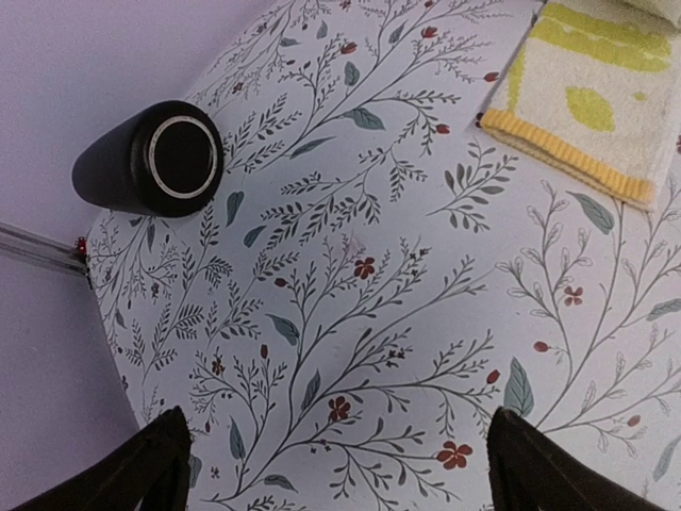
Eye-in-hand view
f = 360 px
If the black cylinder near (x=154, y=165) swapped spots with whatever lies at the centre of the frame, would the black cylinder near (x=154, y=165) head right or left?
right

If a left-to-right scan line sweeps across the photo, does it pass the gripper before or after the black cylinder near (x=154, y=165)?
after

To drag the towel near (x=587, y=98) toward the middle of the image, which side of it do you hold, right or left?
left

